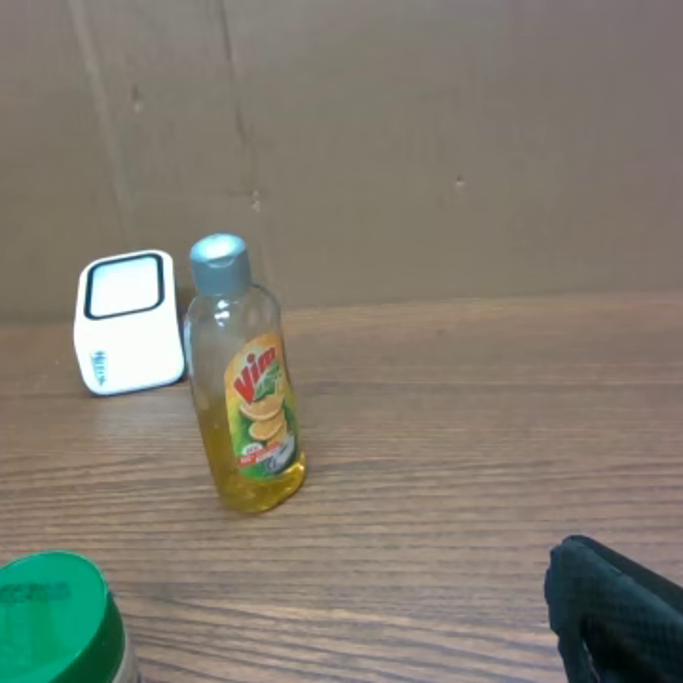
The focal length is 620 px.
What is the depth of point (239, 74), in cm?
55.4
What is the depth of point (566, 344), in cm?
48.9
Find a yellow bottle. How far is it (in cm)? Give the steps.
Location: (232, 321)
Edges: (190, 381), (285, 365)
Size in the image = √((285 − 190)² + (381 − 365)²) = 96 px
True size ≈ 5.5 cm
Distance from the camera = focal length × true size / size in the image = 620 × 5.5 / 96 = 35.5 cm
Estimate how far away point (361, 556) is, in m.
0.328
